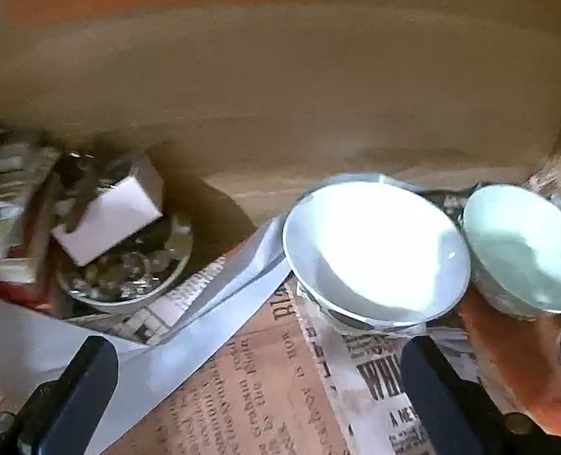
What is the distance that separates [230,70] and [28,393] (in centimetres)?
25.8

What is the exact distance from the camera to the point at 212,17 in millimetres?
234

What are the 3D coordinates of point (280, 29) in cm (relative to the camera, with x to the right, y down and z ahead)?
(0.1, -13.5, 25.0)

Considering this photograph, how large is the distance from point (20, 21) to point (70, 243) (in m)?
0.155

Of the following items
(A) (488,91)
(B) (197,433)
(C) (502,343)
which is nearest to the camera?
(B) (197,433)

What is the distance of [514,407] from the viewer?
0.236m

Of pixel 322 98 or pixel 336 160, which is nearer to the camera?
pixel 322 98

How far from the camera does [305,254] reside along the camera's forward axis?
11.88 inches

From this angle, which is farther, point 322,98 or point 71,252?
point 322,98

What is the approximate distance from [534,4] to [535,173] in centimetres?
20.5

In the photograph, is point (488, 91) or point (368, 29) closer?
point (368, 29)

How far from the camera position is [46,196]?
0.750 feet

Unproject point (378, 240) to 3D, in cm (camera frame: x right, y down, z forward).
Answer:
(8.2, 1.1, 33.1)

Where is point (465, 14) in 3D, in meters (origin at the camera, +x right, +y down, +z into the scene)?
(0.149, -0.168, 0.262)

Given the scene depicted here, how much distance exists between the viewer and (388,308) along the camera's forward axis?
0.297 meters

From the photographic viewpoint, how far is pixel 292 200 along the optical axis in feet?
1.172

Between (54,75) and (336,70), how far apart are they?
203mm

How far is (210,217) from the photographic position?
1.118 feet

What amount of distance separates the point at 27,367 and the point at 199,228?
0.182 m

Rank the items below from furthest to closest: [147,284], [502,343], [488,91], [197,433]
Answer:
1. [488,91]
2. [502,343]
3. [147,284]
4. [197,433]

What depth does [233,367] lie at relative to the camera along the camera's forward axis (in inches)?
10.12

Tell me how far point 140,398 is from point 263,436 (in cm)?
8.2

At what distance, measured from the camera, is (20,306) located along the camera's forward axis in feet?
0.731
